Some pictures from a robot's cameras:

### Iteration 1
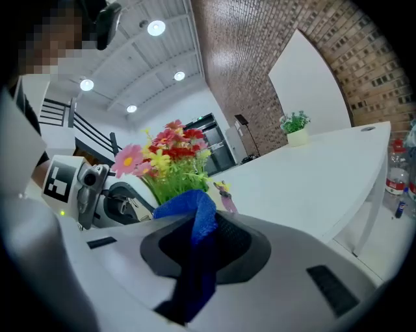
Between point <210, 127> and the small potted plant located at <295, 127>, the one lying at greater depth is point <210, 127>.
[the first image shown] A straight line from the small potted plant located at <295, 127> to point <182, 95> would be 612 cm long.
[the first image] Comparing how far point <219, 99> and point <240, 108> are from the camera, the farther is point <219, 99>.

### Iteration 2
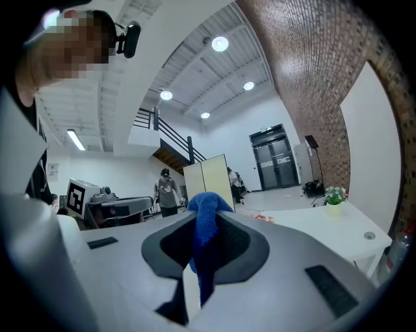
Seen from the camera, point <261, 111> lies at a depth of 466 cm.
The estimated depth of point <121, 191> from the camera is 272 cm.
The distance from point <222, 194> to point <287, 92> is 441 cm.
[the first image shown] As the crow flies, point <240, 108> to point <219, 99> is 207 cm.
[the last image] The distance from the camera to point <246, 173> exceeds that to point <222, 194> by 264 cm.
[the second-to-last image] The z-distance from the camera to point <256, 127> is 243 cm.
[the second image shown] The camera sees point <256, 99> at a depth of 477 cm.
